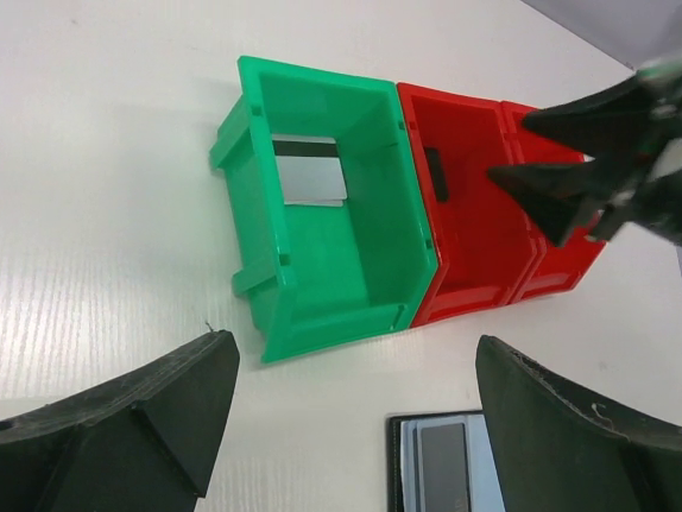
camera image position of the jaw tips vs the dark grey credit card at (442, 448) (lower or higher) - Higher
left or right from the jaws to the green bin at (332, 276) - Left
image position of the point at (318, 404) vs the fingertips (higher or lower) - Lower
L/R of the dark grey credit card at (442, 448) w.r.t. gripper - Right
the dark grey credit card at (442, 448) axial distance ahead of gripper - 6 centimeters
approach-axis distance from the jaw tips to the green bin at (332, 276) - 15 centimeters
